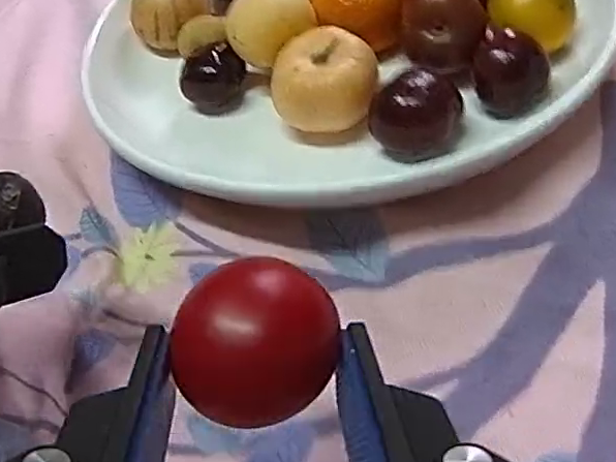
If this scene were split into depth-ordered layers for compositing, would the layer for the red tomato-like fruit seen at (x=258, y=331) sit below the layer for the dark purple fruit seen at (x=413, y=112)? no
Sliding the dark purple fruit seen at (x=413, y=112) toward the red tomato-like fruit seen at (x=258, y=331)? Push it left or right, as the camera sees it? left
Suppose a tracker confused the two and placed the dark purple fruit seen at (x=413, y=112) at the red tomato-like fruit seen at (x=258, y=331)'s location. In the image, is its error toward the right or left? left
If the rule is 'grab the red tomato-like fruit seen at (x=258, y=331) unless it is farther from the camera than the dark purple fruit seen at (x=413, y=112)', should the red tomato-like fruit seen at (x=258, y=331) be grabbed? yes
